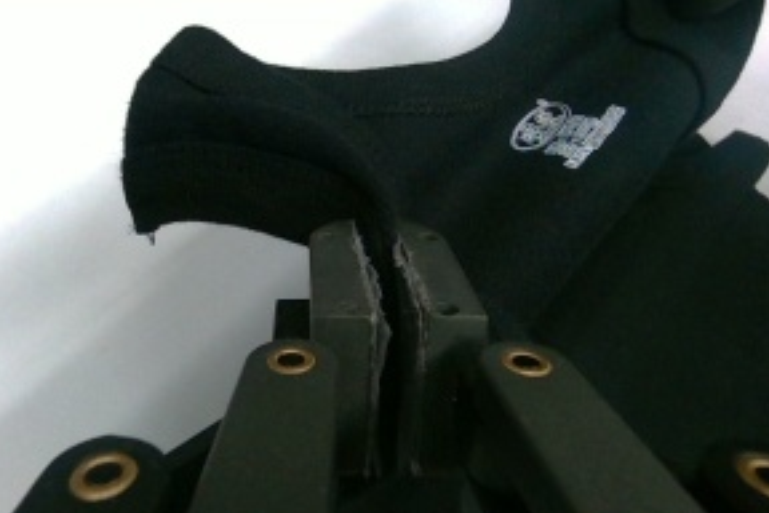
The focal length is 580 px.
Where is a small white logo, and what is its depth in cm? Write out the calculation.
Pixel: (559, 132)
Opposite edges: (514, 130), (605, 137)
Span in pixels = sqrt((605 - 514)^2 + (137 - 130)^2) = 91 px
Real span: about 2.5 cm
Distance from the camera = focal length * real span / span in pixels = 580 * 2.5 / 91 = 15.9 cm
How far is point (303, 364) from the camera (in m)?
0.071
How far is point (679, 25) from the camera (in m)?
0.181
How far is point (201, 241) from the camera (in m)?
0.223
